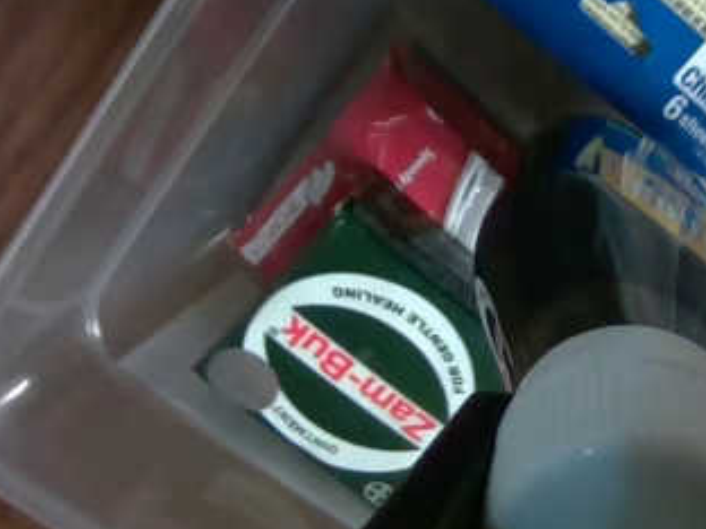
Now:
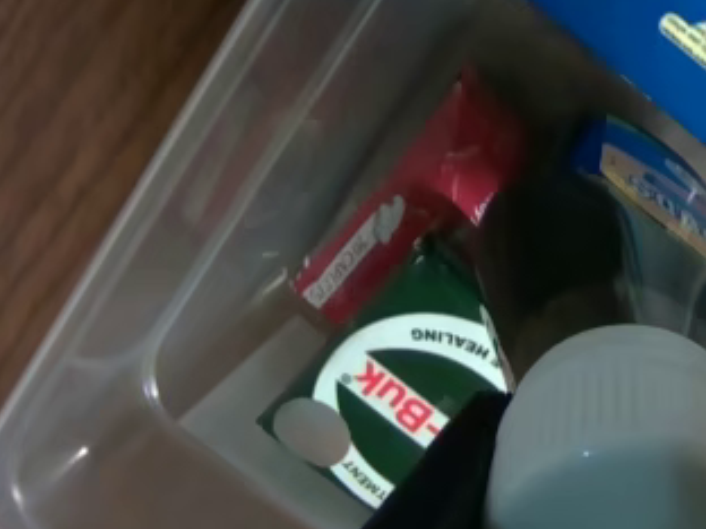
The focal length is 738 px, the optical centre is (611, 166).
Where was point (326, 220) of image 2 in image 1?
[267, 182]
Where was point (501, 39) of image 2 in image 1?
[436, 13]
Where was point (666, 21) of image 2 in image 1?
out of view
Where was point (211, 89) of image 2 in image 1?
[150, 47]
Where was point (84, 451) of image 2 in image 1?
[27, 383]
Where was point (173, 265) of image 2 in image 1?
[114, 212]
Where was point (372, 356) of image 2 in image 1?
[296, 310]
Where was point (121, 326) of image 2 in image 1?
[64, 267]
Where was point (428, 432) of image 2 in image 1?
[351, 382]
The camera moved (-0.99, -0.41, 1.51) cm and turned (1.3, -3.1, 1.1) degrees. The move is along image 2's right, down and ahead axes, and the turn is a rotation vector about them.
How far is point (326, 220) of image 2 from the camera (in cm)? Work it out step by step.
Match in image 1: (267, 182)
Lens distortion: small
Without the rotation = (267, 182) rotated by (-1.3, 3.1, -1.1) degrees = (315, 204)
Shift in y = 204 - 220 = -16 px
Pixels from centre = 204 - 166 = 38 px
Depth = (focal length * move down - pixels from centre * move ahead) / shift = (738 * (-0.41) - 38 * 1.51) / (-16) = (-302.58 - 57.38) / (-16) = -359.96 / (-16) = 22.5 cm
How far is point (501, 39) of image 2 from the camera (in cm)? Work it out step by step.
Match in image 1: (436, 13)
Lens distortion: small
Without the rotation = (436, 13) rotated by (-1.3, 3.1, -1.1) degrees = (476, 35)
Shift in x = 476 - 501 = -25 px
Pixels from centre = 476 - 611 = -135 px
Depth = (focal length * move right - pixels from centre * move ahead) / shift = (738 * (-0.99) - (-135) * 1.51) / (-25) = (-730.62 - (-203.85)) / (-25) = -526.77 / (-25) = 21.1 cm
